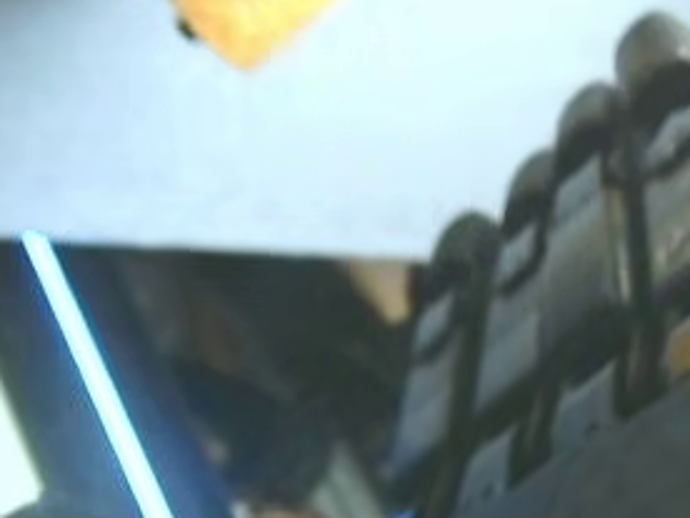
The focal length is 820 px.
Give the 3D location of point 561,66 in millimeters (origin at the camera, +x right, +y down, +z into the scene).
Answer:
(113, -101, 431)

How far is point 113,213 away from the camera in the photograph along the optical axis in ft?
1.193

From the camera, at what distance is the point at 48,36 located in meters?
0.280

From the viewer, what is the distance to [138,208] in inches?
14.49

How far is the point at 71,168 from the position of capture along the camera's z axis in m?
0.330

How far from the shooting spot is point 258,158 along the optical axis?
37.9cm

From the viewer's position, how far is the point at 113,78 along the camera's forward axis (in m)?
0.305

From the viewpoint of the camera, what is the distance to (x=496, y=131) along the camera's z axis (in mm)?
457

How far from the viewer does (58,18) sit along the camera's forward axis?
276 mm

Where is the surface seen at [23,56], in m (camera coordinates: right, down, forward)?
(-0.097, -0.061, 0.282)

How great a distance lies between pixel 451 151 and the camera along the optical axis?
45.0cm
